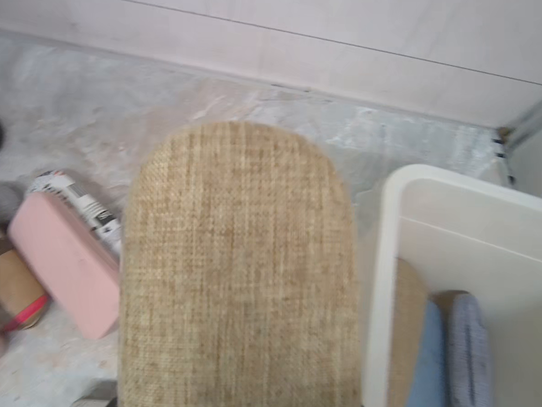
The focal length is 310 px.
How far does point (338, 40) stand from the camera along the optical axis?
51.6cm

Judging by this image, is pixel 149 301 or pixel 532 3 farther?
pixel 532 3

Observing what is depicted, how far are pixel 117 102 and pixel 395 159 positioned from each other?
454 mm

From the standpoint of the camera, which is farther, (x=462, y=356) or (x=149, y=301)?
(x=462, y=356)

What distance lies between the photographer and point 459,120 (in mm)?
622

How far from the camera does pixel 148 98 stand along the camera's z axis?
49.6 centimetres

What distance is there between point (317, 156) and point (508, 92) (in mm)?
625

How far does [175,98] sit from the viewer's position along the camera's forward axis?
507 mm

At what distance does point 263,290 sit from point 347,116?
1.715 feet

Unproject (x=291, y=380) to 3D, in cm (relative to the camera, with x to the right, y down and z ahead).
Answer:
(0.4, 4.0, 7.2)

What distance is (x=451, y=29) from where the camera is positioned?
50.3cm

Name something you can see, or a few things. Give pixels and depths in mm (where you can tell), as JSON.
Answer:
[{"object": "cream storage box", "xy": [389, 200], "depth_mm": 257}, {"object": "light blue case", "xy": [420, 395], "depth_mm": 322}, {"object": "tan woven glasses case", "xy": [237, 300]}]

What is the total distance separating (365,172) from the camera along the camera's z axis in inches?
19.95

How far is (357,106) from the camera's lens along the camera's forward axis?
22.55 inches

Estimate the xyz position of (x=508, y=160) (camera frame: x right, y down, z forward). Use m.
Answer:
(0.408, -0.065, 0.612)

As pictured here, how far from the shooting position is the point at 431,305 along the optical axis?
0.370 meters

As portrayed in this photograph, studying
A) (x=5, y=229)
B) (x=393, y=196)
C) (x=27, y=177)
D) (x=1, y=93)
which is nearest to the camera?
(x=393, y=196)

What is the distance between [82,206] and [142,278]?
34.2 centimetres
